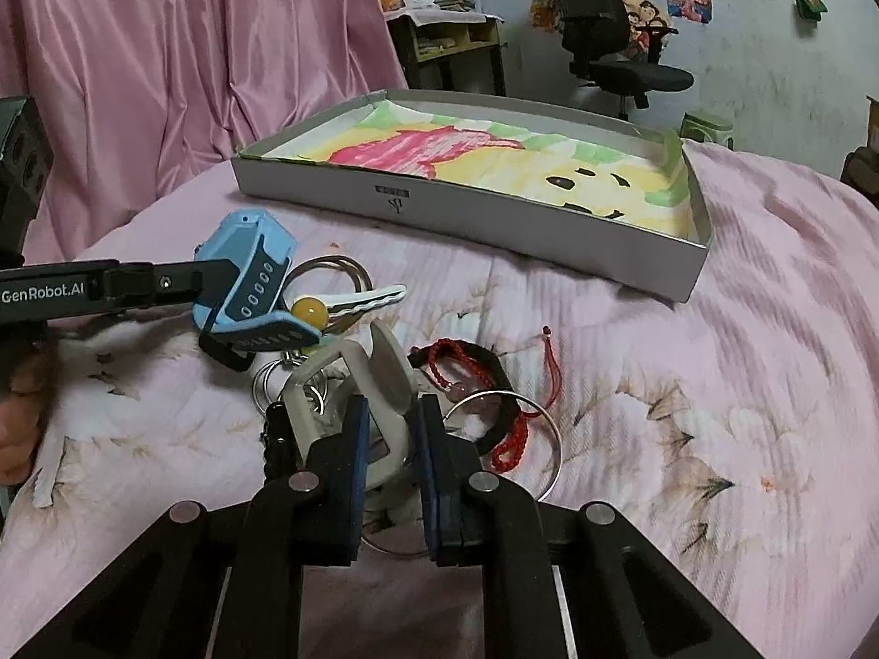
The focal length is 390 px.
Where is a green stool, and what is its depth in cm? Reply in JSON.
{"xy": [693, 125], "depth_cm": 120.4}
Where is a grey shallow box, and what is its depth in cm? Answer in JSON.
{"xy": [661, 265], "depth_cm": 15.6}
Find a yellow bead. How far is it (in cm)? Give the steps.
Position in the image: (311, 311)
Endpoints: (295, 301), (328, 321)
Size in the image = √((328 - 295)² + (321 - 301)²) = 39 px
Actual size ≈ 1.8 cm
Distance = focal length × actual size / size in the image = 390 × 1.8 / 39 = 18.0 cm
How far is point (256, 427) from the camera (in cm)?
14.3
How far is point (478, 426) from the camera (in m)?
0.13
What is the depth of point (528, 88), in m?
1.70
